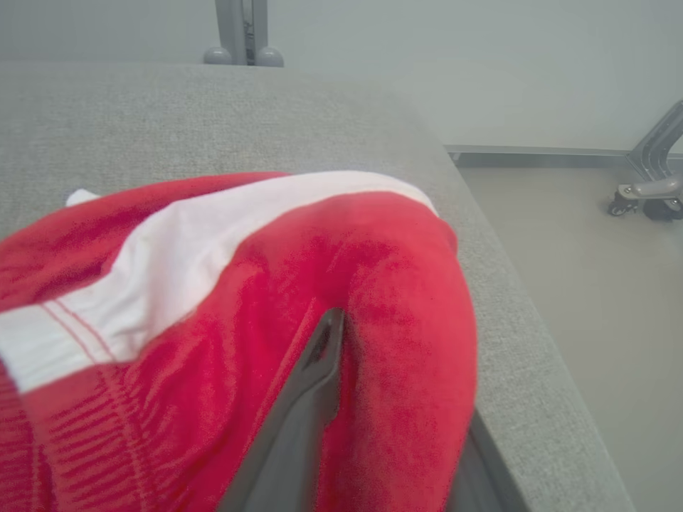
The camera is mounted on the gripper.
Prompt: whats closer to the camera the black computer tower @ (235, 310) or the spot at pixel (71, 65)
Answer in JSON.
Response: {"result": null}

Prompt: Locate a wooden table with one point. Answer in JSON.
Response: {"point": null}

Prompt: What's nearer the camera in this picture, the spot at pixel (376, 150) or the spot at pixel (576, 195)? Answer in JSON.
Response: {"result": "spot at pixel (376, 150)"}

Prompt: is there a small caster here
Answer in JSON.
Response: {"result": true}

